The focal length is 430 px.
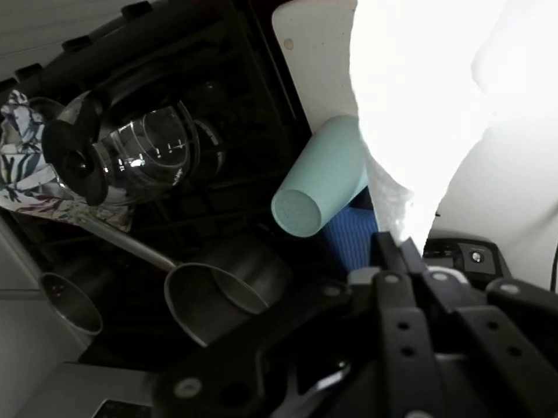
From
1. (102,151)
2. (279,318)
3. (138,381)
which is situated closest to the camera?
(279,318)

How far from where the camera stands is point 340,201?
43.5cm

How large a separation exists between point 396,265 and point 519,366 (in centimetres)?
5.9

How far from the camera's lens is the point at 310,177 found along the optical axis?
0.419 meters

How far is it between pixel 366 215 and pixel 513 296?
1.469 ft

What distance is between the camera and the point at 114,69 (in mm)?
639

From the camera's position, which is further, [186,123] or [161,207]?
[161,207]

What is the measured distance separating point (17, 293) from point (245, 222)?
594 millimetres

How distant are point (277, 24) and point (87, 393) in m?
0.819

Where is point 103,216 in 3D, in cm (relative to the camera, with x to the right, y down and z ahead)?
(-28.8, 1.2, 73.2)

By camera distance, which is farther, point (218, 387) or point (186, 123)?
point (186, 123)

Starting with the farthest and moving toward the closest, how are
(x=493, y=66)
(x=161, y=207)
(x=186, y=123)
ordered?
1. (x=161, y=207)
2. (x=186, y=123)
3. (x=493, y=66)

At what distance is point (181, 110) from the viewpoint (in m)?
0.558

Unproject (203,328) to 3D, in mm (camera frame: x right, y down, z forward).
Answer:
(-117, 189, 681)

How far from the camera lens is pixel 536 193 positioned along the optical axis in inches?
17.85

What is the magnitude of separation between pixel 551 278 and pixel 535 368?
0.511 meters

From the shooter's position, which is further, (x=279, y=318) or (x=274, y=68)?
(x=274, y=68)

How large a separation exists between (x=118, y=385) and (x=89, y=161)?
57.5 centimetres

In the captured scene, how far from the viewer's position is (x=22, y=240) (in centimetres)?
103.0

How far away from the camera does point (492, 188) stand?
0.476 m

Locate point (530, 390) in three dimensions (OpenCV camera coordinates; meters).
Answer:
(0.044, 0.032, 0.072)

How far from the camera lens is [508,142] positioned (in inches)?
17.40

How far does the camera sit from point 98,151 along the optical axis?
502mm
